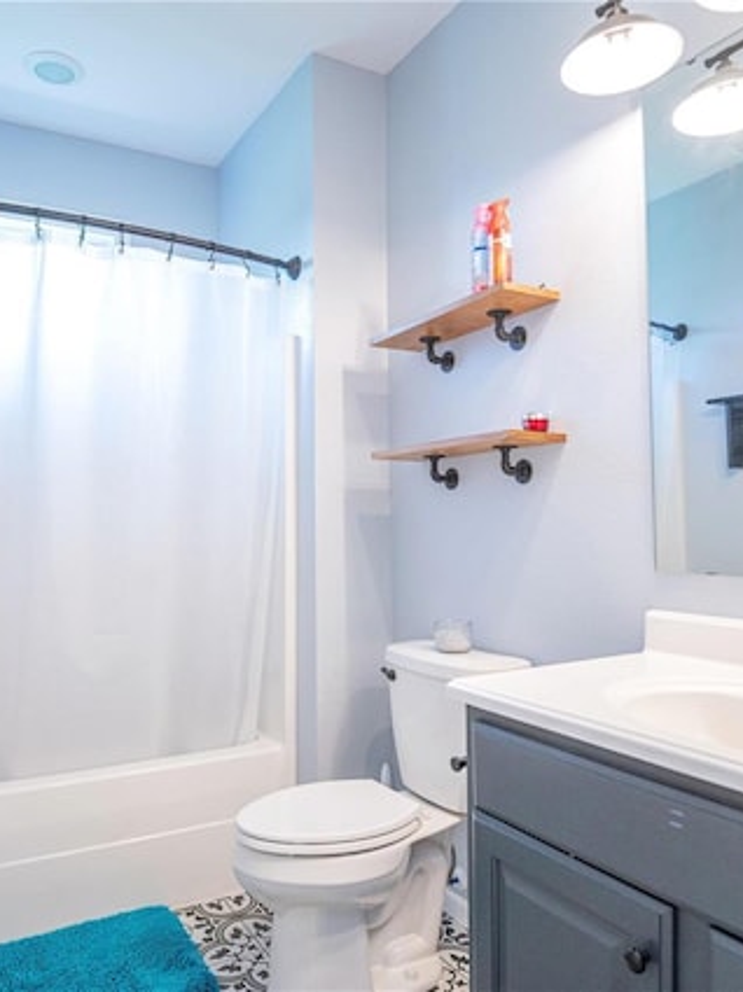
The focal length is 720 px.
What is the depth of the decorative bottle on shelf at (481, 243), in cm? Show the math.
Opposite edges: (482, 205), (481, 289)
Real span ≈ 20.8 cm
Span in the image = √((482 − 481)² + (289 − 205)²) = 84 px
Distance = focal length × real span / span in the image = 720 × 20.8 / 84 = 178.3 cm
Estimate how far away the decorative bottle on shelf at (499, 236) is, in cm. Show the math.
Opposite edges: (497, 199), (500, 285)
Real span ≈ 20.9 cm
Span in the image = √((500 − 497)² + (285 − 199)²) = 86 px
Distance = focal length × real span / span in the image = 720 × 20.9 / 86 = 175.0 cm
